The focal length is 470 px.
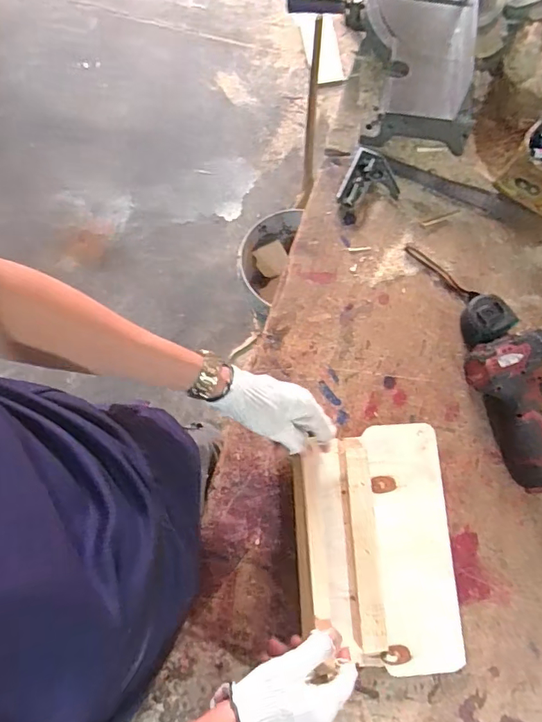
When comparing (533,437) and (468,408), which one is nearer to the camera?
(533,437)

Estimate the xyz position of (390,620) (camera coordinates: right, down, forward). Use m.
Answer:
(0.140, 0.303, 0.528)

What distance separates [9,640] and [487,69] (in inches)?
34.07

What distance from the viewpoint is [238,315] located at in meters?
1.426

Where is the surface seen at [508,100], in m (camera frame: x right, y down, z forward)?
(0.354, -0.385, 0.706)

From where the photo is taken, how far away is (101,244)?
1.481 m

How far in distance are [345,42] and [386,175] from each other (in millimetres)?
1063

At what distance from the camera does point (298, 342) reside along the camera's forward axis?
64.5 centimetres

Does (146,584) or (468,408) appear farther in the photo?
(468,408)

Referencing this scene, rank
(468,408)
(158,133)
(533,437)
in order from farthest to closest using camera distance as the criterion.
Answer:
(158,133) → (468,408) → (533,437)

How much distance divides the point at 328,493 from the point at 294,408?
0.126 m

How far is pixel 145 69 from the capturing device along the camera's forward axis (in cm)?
163.2

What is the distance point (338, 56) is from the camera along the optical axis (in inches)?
59.80

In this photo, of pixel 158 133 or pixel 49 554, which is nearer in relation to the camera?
pixel 49 554

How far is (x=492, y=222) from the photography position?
0.674m

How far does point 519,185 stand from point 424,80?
19.6cm

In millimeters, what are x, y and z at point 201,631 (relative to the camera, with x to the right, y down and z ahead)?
(-82, 321, 544)

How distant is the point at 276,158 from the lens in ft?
4.966

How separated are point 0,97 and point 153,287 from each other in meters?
0.866

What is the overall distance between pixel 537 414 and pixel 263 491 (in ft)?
1.137

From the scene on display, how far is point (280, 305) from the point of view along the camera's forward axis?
0.662 meters

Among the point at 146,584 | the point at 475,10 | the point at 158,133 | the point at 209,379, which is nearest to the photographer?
the point at 146,584

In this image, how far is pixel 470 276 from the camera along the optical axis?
655 millimetres
